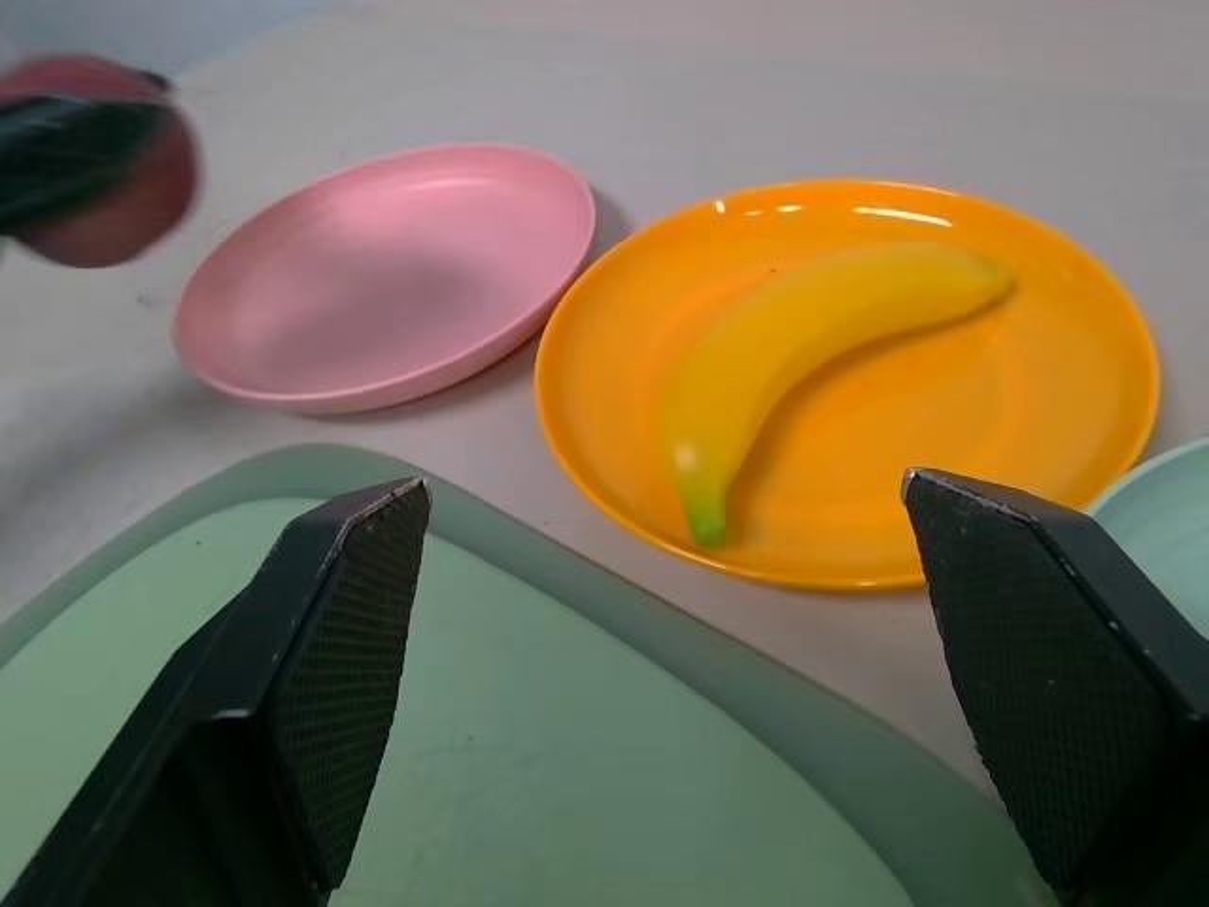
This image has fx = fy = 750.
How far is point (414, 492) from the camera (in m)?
0.10
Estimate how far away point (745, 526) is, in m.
0.22
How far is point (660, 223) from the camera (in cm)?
31.6
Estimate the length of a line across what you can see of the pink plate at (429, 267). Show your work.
Physical size ≈ 19.2 cm
Endpoints: (178, 351), (594, 212)
Size in the image = √((594 - 178)² + (351 - 212)²) = 439 px
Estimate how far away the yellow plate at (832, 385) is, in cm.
22.6
